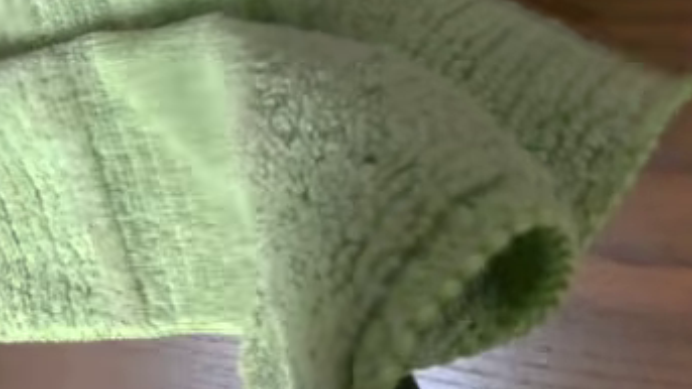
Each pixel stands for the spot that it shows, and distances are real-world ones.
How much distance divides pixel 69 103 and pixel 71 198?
31 mm

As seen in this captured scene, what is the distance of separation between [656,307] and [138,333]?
0.518 ft

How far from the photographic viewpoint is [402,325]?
7.7cm

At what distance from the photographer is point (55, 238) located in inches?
8.48

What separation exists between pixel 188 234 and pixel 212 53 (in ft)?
0.202

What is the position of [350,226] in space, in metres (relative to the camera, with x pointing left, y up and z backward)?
(-0.001, -0.004, -0.089)

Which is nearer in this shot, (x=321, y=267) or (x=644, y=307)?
(x=321, y=267)

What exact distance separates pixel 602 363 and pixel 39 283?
179 millimetres

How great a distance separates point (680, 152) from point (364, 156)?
0.318 feet

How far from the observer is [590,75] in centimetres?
13.9

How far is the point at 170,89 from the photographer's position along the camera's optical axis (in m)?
0.184

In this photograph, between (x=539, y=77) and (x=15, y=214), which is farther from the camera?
(x=15, y=214)

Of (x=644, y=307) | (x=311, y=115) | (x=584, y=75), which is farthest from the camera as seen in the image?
(x=644, y=307)

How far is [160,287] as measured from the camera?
210mm

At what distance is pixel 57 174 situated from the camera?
0.677ft

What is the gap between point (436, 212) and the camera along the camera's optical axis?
85 millimetres

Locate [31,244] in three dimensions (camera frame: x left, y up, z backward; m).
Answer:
(0.105, -0.017, -0.219)

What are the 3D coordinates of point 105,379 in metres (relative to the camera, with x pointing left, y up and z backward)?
(0.088, -0.068, -0.244)

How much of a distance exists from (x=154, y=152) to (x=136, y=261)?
0.037 meters

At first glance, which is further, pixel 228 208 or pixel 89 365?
pixel 89 365

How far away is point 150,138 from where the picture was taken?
194mm

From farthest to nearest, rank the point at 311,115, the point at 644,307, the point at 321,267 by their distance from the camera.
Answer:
the point at 644,307
the point at 311,115
the point at 321,267

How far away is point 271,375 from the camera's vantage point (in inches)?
8.35
